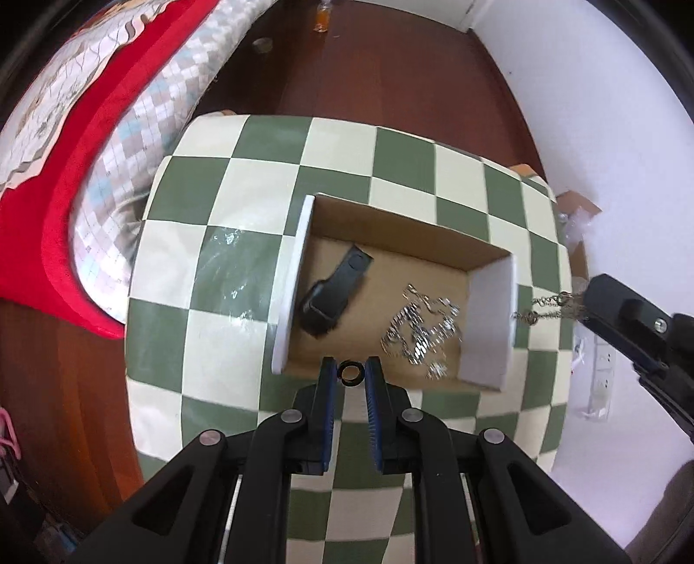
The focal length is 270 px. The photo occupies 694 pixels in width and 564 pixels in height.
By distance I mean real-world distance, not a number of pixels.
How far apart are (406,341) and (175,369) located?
0.721 ft

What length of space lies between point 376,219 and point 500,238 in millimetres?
190

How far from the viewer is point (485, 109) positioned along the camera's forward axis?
0.949 m

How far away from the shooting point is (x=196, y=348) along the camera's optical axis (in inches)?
8.16

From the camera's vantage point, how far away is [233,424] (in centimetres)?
20.4

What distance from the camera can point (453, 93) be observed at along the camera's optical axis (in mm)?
920

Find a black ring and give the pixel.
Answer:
(350,372)

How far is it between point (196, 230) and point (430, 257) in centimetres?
22.8

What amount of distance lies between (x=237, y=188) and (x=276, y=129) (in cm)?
8.5

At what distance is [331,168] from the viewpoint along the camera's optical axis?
0.829ft

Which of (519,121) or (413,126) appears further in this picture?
(519,121)

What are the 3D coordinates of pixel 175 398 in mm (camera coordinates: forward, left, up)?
(196, 162, -98)

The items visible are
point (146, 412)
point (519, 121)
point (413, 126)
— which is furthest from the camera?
point (519, 121)

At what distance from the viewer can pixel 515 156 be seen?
3.068 feet

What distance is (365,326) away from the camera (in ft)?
0.782

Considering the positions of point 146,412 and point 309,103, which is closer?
point 146,412

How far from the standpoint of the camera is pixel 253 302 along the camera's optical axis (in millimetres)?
223

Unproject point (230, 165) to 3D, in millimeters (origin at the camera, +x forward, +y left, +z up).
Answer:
(233, 124, 135)
